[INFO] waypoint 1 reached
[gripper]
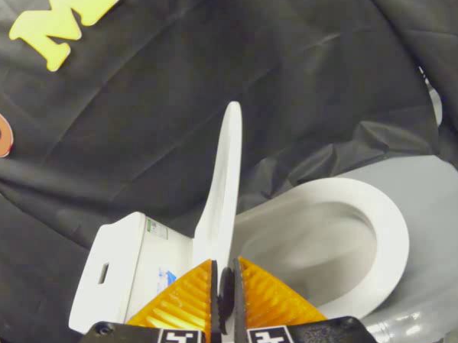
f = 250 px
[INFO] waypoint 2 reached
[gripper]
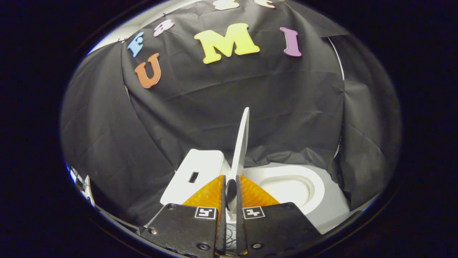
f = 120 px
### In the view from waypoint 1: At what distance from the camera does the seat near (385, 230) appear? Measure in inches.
That's 13.6 inches.

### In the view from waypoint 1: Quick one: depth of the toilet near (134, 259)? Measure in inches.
Depth: 18.5 inches.

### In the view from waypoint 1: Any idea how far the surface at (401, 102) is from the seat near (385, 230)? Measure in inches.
28.3 inches

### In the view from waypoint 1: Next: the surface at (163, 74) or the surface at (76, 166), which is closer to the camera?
the surface at (163, 74)

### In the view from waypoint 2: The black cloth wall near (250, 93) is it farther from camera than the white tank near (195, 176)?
Yes

